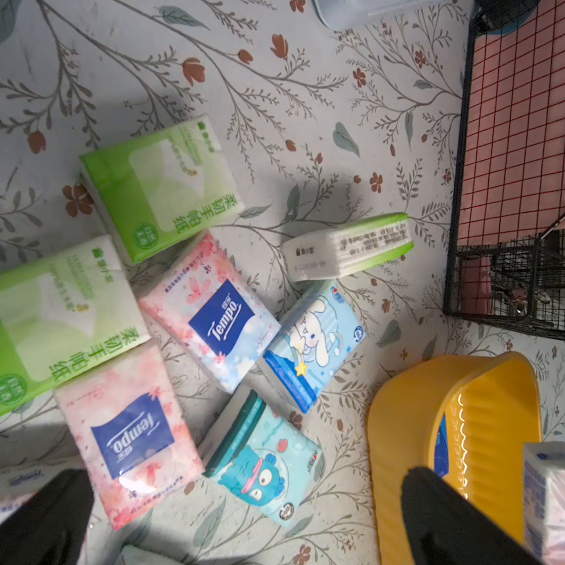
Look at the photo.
### The green packet at pixel column 38, row 322 gets reached by a sideways scan starting at the image centre if the scan goes which way, left or right?
left

### Which way would a fan aimed from the pale blue packet at pixel column 322, row 332 at the green packet at pixel column 38, row 322 push the air, right or left as seen by the camera?
left

### From the wrist camera's view, which side of the pink packet at pixel column 117, row 402 faces away from the gripper: right or left?
left

### Flicking between left and right images of a stereo camera here, which would appear to jump less: the green packet at pixel column 38, row 322 or the pale blue packet at pixel column 322, row 332?
the pale blue packet

